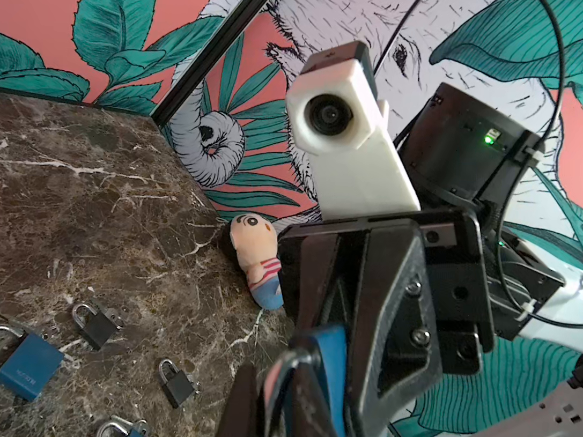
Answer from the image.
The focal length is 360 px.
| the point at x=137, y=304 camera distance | 0.477 meters |
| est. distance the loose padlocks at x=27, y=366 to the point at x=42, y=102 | 0.417 meters |
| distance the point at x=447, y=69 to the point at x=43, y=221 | 0.692 meters |
